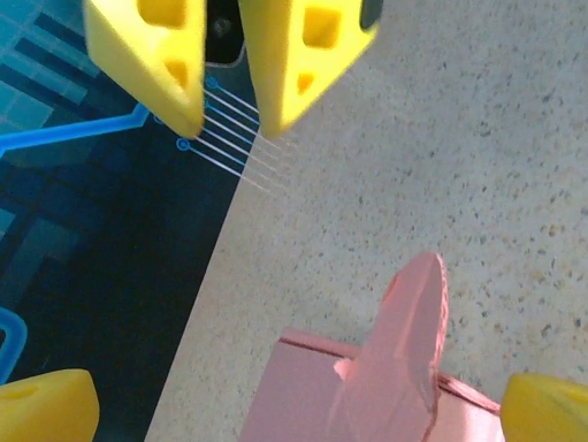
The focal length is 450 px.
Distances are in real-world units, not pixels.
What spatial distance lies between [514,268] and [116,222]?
43.2 cm

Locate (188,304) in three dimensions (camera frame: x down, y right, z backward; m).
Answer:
(0.096, -0.122, -0.514)

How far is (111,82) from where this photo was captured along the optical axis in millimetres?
549

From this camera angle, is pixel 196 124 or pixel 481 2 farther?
pixel 481 2

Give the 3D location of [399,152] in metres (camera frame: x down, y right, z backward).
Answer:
(-0.044, 0.068, -0.292)

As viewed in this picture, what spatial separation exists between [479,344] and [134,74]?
0.505ft

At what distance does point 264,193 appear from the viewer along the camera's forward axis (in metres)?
0.487

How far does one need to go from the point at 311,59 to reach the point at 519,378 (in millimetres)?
87

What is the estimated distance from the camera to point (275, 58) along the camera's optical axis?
12.0 centimetres

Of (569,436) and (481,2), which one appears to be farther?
(481,2)

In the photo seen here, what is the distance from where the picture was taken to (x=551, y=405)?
0.075 meters

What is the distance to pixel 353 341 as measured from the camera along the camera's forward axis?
23.9 centimetres

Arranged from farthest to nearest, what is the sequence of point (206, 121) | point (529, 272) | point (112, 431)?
point (206, 121) > point (112, 431) > point (529, 272)

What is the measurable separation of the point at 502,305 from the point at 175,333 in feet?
1.305

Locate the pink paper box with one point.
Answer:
(378, 418)

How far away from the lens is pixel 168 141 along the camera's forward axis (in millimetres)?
566

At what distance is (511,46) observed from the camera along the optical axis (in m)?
0.245

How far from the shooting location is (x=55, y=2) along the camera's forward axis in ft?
1.777
